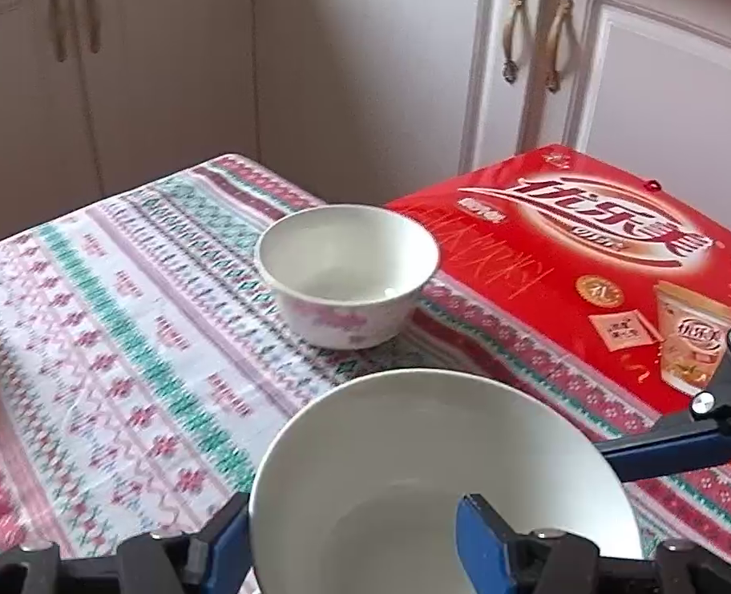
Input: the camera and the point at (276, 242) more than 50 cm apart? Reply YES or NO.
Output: NO.
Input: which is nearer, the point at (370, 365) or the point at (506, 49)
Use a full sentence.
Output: When the point at (370, 365) and the point at (506, 49) are compared by distance to the camera, the closer is the point at (370, 365).
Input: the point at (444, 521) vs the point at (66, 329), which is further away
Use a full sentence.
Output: As for the point at (444, 521) and the point at (66, 329), the farther away is the point at (66, 329).
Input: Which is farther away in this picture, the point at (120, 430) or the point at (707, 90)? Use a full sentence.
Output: Between the point at (120, 430) and the point at (707, 90), the one lying at greater depth is the point at (707, 90).
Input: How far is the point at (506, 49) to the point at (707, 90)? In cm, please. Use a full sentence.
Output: The distance of the point at (506, 49) from the point at (707, 90) is about 28.0 cm.
